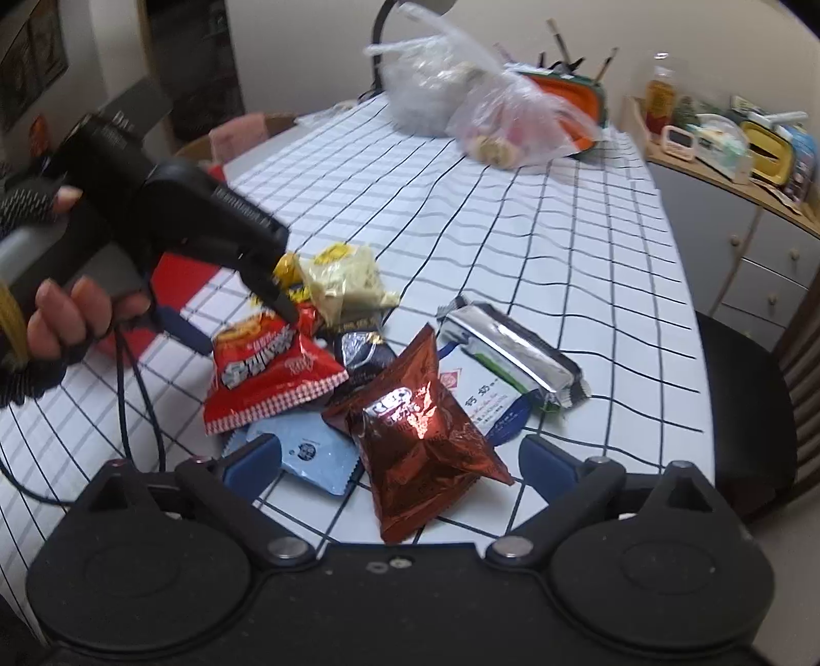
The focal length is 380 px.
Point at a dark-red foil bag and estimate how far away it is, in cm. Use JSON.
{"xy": [421, 436], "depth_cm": 18.3}
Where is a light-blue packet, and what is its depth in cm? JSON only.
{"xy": [312, 451], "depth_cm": 21.5}
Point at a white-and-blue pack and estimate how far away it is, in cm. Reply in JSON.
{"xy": [487, 400], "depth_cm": 23.7}
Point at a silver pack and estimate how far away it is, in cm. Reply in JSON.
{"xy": [512, 353], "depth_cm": 24.9}
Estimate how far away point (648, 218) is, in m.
0.42
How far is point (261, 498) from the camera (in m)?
0.21
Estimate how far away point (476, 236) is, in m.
0.39
